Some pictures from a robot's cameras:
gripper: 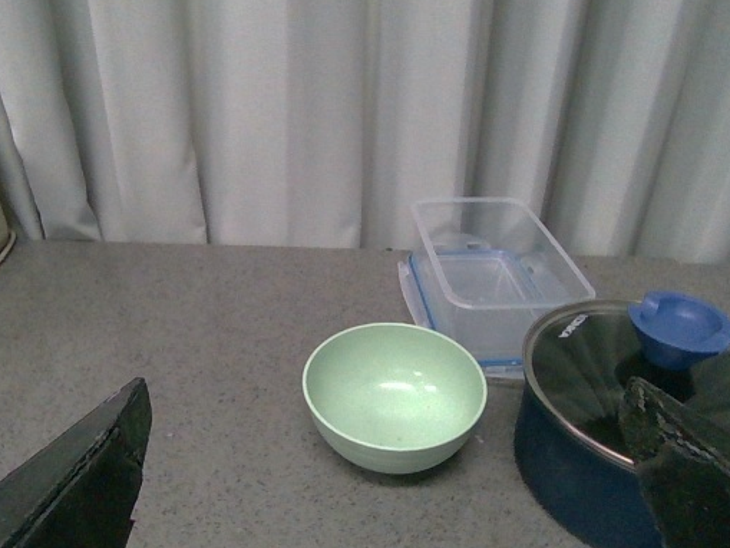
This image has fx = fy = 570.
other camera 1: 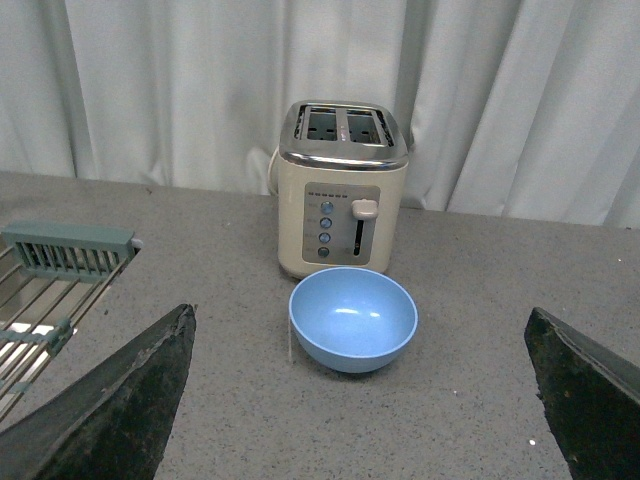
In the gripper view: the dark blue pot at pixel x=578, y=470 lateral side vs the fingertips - right
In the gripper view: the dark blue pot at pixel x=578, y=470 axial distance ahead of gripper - 0.162 metres
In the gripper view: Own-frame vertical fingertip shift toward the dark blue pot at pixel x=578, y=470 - down
